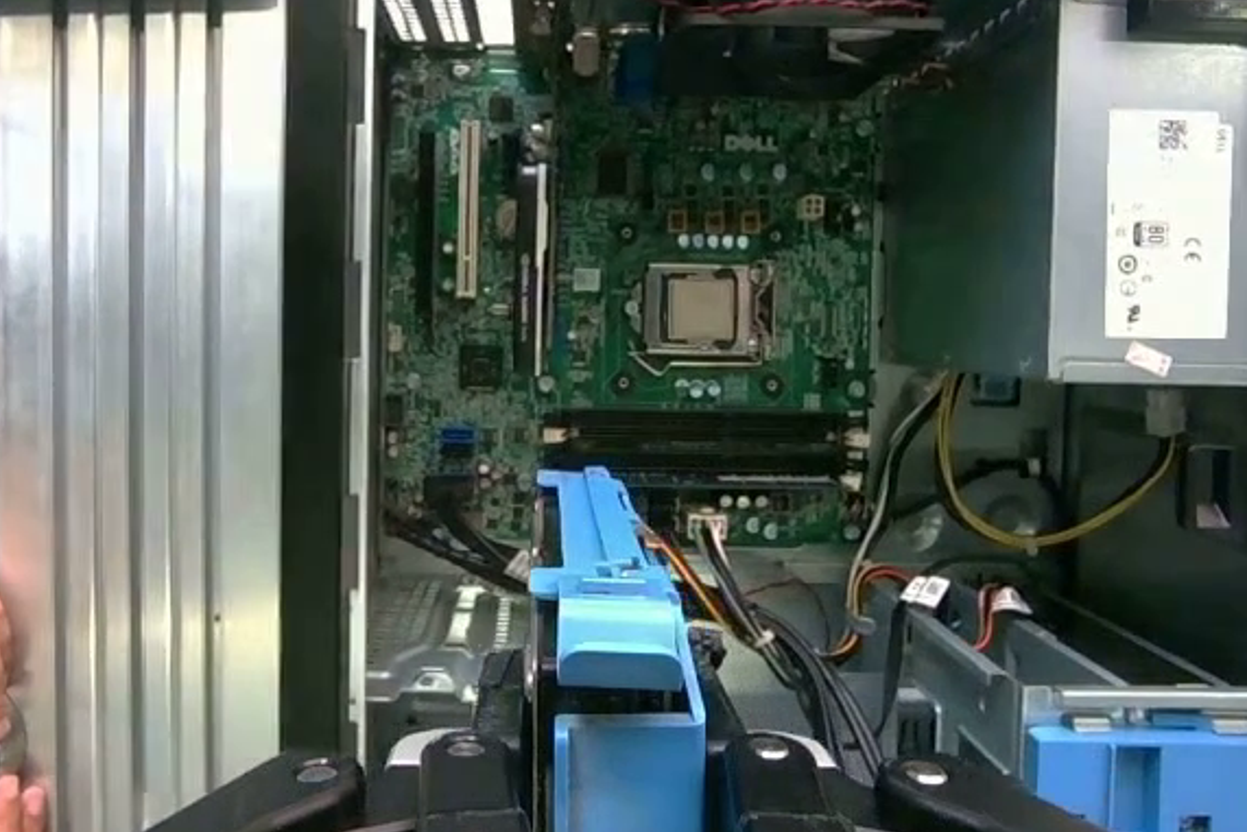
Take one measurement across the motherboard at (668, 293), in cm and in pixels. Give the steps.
Real size ~ 24.3 cm
Edge pixels: (385, 290), (870, 296)
Apparent size = sqrt((870 - 385)**2 + (296 - 290)**2) = 485 px
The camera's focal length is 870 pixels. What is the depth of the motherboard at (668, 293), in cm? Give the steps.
Depth = focal length * real size / apparent size = 870 * 24.3 / 485 = 43.6 cm
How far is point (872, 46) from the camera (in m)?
0.333
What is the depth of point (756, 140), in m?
0.432
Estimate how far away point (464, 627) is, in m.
0.359
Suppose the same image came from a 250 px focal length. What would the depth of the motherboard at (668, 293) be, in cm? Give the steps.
Depth = focal length * real size / apparent size = 250 * 24.3 / 485 = 12.5 cm
